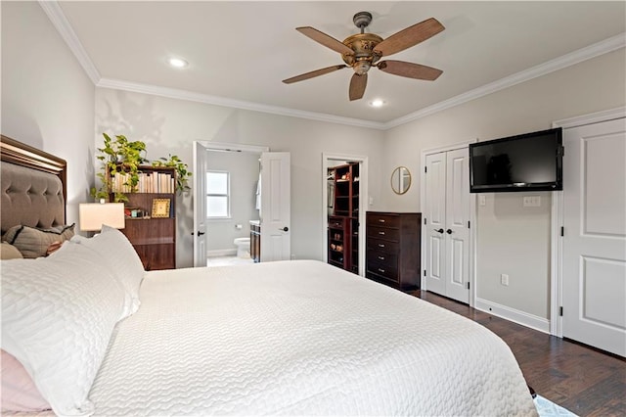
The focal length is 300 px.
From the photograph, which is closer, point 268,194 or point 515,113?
point 515,113

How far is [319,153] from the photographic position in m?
4.62

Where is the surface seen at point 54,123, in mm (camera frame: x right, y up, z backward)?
(-1877, 614, -2152)

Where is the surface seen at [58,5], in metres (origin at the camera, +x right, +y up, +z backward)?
(-1.76, 1.40, -2.05)

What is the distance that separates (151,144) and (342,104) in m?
2.51

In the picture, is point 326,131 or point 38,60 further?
point 326,131

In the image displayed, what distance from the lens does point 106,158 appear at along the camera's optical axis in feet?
10.8

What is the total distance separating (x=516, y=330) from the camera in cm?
306

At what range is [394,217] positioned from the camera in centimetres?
436

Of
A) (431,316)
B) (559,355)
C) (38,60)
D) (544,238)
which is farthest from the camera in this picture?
(544,238)

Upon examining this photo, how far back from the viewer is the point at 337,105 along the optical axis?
4.14 metres

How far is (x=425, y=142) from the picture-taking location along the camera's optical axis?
4383 millimetres

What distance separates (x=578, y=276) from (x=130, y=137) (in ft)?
16.1

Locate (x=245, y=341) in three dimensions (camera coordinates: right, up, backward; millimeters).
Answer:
(-246, -479, -1073)

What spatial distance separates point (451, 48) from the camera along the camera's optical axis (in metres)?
2.63

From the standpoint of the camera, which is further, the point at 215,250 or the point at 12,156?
the point at 215,250

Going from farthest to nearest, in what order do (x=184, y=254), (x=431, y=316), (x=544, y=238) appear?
(x=184, y=254) → (x=544, y=238) → (x=431, y=316)

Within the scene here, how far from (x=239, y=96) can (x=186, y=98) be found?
0.65 meters

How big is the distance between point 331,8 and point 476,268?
3.27 m

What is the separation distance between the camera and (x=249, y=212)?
7.40m

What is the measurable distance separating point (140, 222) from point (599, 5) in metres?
4.22

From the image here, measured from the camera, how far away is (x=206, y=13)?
2.15 meters

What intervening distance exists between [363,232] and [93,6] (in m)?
4.18
